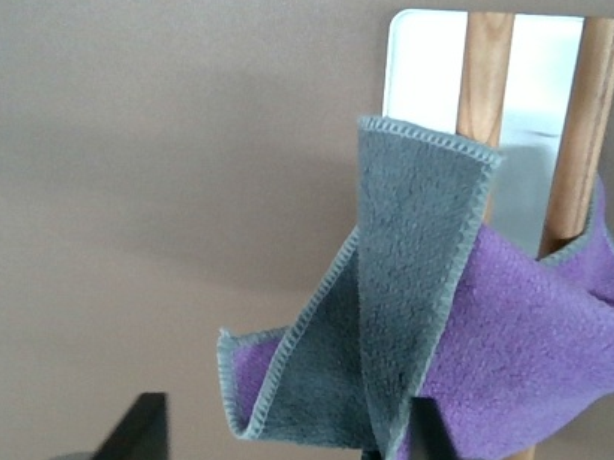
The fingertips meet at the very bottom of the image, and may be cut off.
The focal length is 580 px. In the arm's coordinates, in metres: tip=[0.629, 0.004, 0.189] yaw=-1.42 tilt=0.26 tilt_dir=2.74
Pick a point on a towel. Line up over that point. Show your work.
Towel: pixel (428, 306)
Spot straight below the gripper: (312, 359)
Gap right in the image ≈ 0.040 m
Gap up in the image ≈ 0.027 m
Image right, in the arm's axes = (cos(yaw), sin(yaw)) = (cos(-1.42), sin(-1.42)) = (0.150, -0.989)
Image up, in the arm's axes = (-sin(yaw), cos(yaw)) = (0.989, 0.150)
Move = gap right × image right + gap up × image up = 0.040 × (0.150, -0.989) + 0.027 × (0.989, 0.150) = (0.033, -0.036) m
New position = tip + move = (0.629, 0.004) + (0.033, -0.036) = (0.662, -0.032) m
Length of the move = √(0.033² + (-0.036)²) = 0.049 m
Lined up to begin with (within 0.02 m)? 0.049 ≥ 0.02, so no
